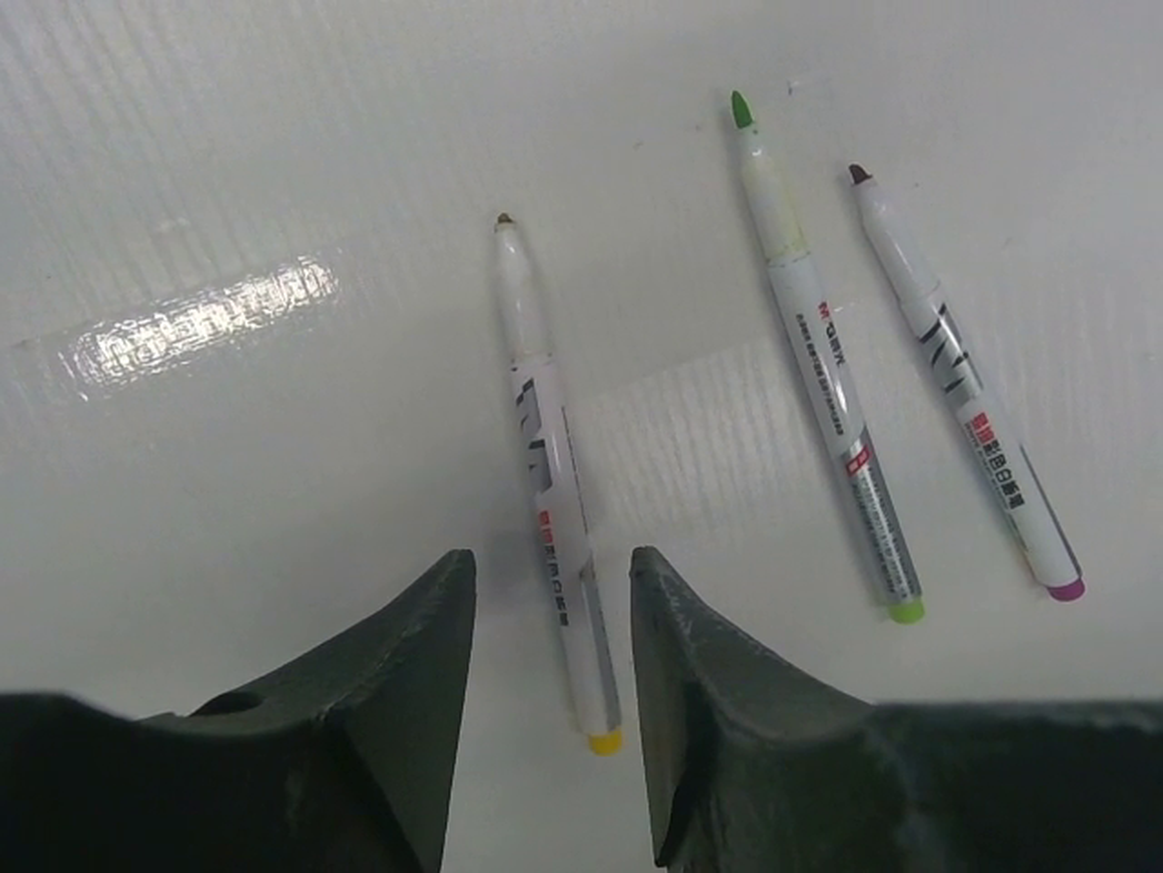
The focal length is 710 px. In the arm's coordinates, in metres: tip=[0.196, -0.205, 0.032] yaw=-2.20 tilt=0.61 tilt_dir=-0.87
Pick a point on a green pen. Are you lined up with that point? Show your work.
Green pen: pixel (829, 382)
Going straight down, the gripper lands at: (543, 537)
Error right in the picture ~ 0.065 m
Error up in the picture ~ 0.035 m
Picture right, in the arm's axes = (cos(yaw), sin(yaw)) = (cos(-2.20), sin(-2.20)) = (-0.589, -0.808)
Picture up, in the arm's axes = (-sin(yaw), cos(yaw)) = (0.808, -0.589)
Move = error right * picture right + error up * picture up = 0.065 * (-0.589, -0.808) + 0.035 * (0.808, -0.589) = (-0.010, -0.073) m
Goal = tip + move = (0.196, -0.205) + (-0.010, -0.073) = (0.186, -0.278) m
Distance to move = sqrt((-0.010)**2 + (-0.073)**2) = 0.074 m
Lined up (within 0.02 m)? 0.074 >= 0.02, so no
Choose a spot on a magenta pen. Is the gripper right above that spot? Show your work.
Magenta pen: pixel (964, 393)
Going straight down, the gripper lands at: (543, 537)
Error right in the picture ~ 0.101 m
Error up in the picture ~ 0.031 m
Picture right, in the arm's axes = (cos(yaw), sin(yaw)) = (cos(-2.20), sin(-2.20)) = (-0.589, -0.808)
Picture up, in the arm's axes = (-sin(yaw), cos(yaw)) = (0.808, -0.589)
Move = error right * picture right + error up * picture up = 0.101 * (-0.589, -0.808) + 0.031 * (0.808, -0.589) = (-0.034, -0.100) m
Goal = tip + move = (0.196, -0.205) + (-0.034, -0.100) = (0.162, -0.305) m
Distance to move = sqrt((-0.034)**2 + (-0.100)**2) = 0.106 m
Lined up (within 0.02 m)? 0.106 >= 0.02, so no
